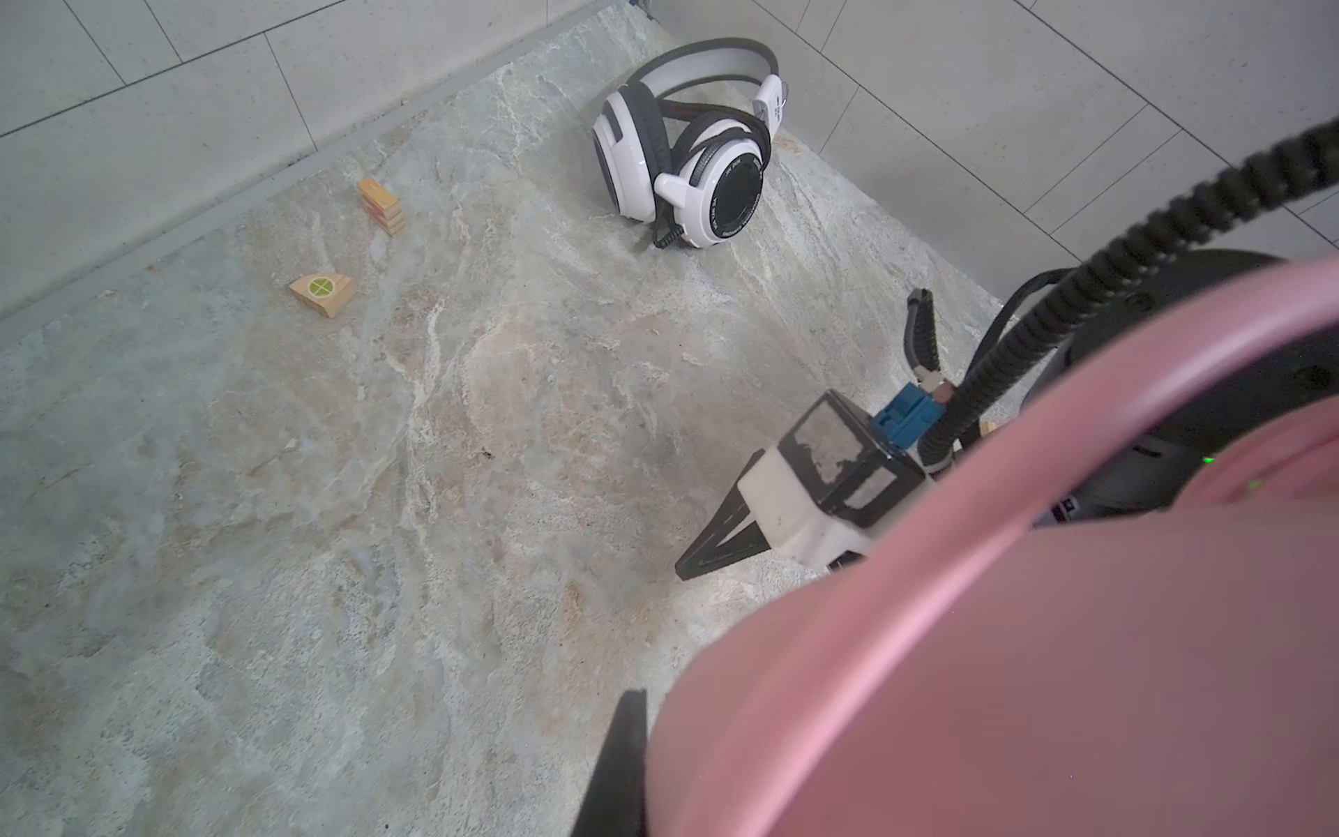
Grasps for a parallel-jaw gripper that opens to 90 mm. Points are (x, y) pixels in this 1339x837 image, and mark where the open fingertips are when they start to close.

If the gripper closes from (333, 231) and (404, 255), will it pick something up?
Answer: No

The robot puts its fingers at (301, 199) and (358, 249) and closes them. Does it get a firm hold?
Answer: No

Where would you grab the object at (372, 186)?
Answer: [[351, 204], [419, 229]]

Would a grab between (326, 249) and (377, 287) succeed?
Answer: No

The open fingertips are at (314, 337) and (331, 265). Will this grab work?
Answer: Yes

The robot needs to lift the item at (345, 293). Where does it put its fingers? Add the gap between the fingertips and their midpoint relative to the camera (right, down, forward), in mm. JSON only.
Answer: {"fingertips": [[283, 310], [367, 278]], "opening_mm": 61, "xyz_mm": [-247, -109, 361]}

